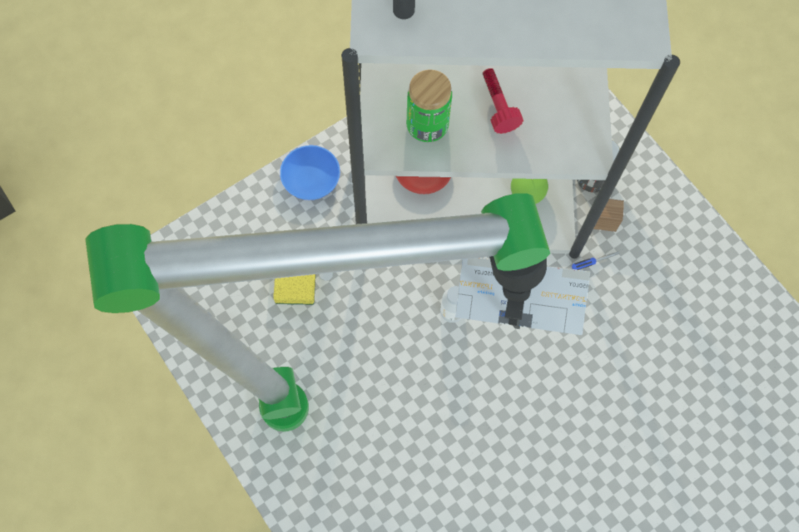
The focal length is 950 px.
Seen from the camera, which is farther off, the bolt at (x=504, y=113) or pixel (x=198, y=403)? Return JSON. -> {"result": "pixel (x=198, y=403)"}
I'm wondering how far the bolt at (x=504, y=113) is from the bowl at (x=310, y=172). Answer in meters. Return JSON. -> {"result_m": 0.51}
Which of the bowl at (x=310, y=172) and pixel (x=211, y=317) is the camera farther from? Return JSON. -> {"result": "bowl at (x=310, y=172)"}
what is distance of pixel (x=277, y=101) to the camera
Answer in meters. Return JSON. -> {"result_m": 2.77}
